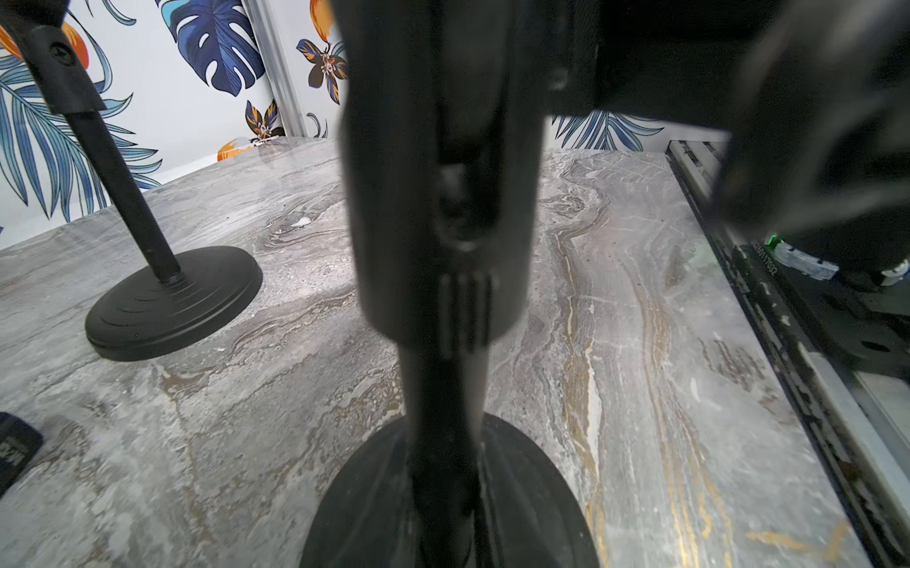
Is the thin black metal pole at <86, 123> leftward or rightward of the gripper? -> Left
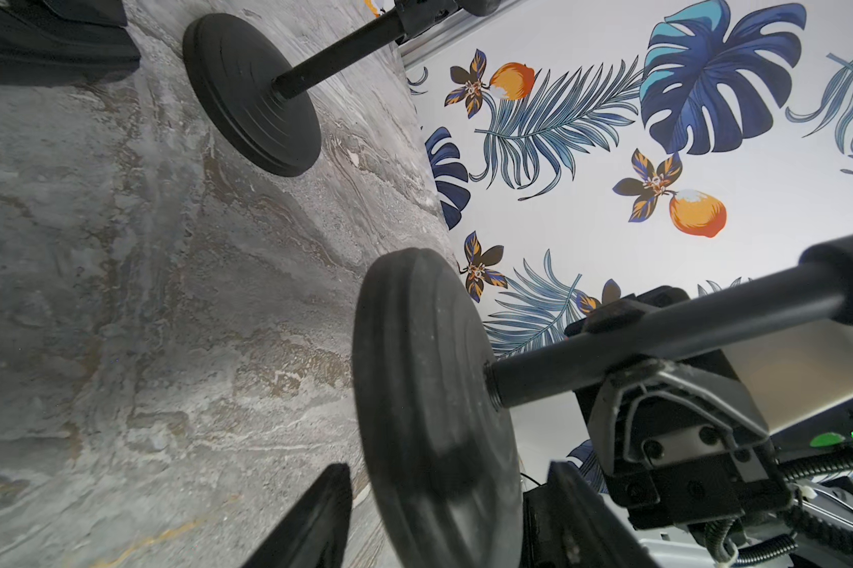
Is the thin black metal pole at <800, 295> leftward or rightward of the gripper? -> Right
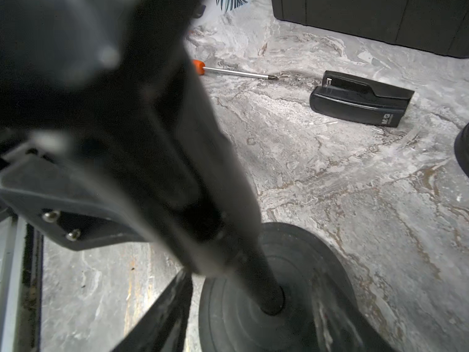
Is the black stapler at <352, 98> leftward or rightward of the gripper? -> Right
